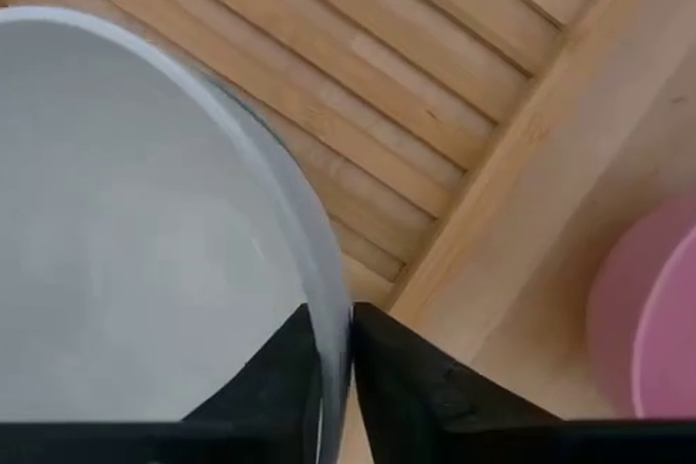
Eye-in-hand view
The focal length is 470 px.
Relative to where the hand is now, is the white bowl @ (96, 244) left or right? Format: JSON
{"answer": "left"}
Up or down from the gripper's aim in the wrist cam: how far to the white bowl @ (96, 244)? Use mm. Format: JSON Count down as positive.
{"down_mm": -2}
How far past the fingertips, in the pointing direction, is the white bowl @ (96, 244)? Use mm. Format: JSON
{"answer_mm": 53}
